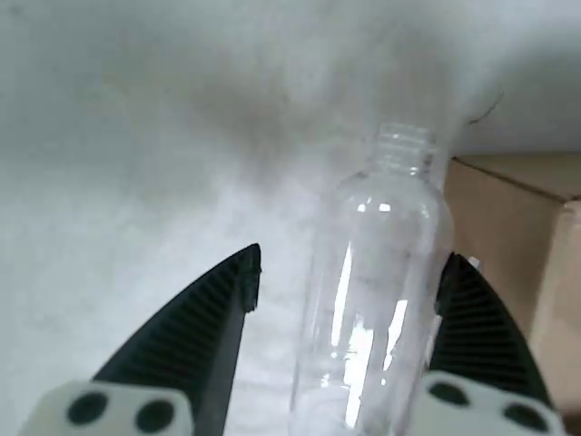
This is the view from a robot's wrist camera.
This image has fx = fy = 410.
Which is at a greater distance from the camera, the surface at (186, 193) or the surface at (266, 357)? I'd go with the surface at (266, 357).
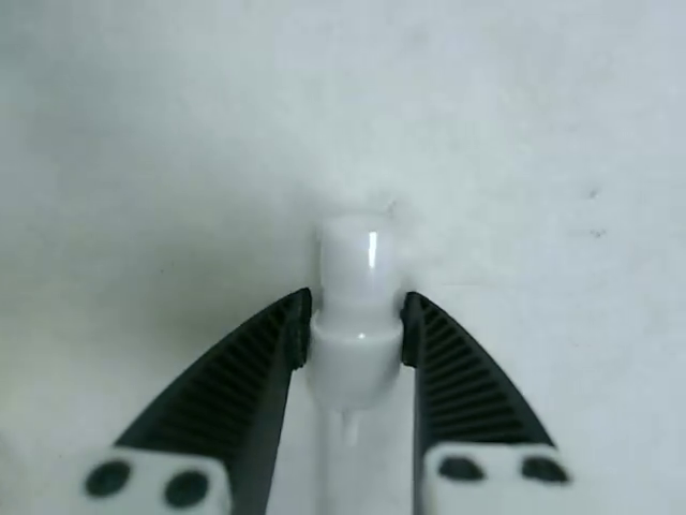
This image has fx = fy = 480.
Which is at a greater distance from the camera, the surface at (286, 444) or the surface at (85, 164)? I'd go with the surface at (286, 444).
